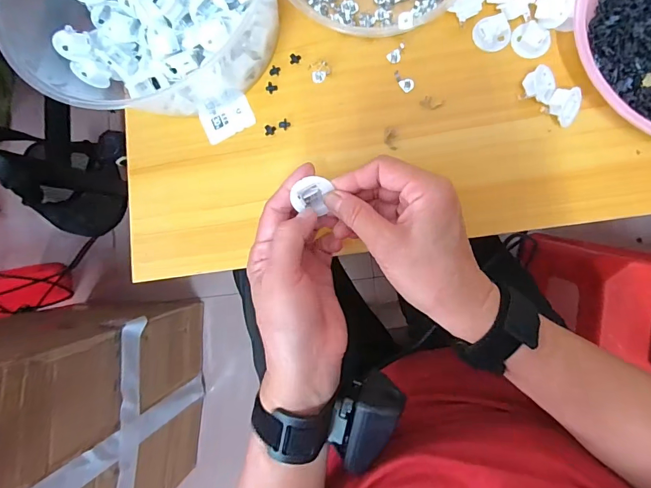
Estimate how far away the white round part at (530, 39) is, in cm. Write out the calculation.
Endpoints: (510, 40), (551, 40)
Physical size ≈ 3.6 cm
Size in pixels = 551 - 510 = 41 px
Focal length ≈ 390 px
Distance from the camera = focal length * physical size / size in pixels = 390 * 3.6 / 41 = 34.2 cm
